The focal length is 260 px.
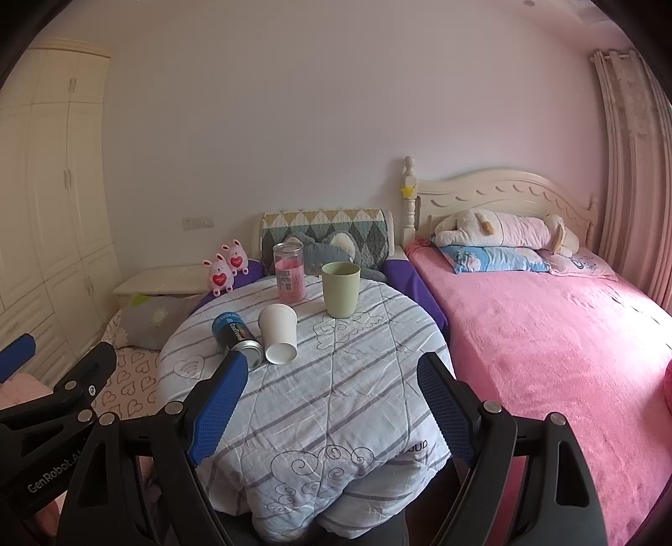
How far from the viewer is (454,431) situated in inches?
2.93

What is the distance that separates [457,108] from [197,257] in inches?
77.47

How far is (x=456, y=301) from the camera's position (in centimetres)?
89.3

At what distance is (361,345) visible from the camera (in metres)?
0.465

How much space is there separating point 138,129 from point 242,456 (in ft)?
6.984

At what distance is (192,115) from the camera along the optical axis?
122.7 centimetres

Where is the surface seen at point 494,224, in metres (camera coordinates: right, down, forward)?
(0.896, -0.349, 1.186)

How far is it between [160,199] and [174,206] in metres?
0.145

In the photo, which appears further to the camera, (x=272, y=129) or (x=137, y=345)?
(x=272, y=129)

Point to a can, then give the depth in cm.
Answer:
[236, 336], 39.7 cm

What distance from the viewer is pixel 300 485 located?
0.254 m

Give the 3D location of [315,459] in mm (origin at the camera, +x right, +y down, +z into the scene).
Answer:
(-19, 210, 268)

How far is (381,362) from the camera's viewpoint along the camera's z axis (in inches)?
16.39

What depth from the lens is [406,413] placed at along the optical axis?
0.317 meters

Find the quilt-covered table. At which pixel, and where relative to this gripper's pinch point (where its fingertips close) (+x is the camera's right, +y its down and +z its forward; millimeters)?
(336,378), offset (7, 106, 260)

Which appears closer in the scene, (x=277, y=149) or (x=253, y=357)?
(x=253, y=357)

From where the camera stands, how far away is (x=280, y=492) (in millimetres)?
253

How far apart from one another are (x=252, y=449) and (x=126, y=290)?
1714 millimetres

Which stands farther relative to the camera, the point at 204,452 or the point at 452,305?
the point at 452,305

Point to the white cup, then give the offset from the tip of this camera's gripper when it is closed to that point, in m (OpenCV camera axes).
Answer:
(278,334), offset (-0.088, 0.041, 0.291)
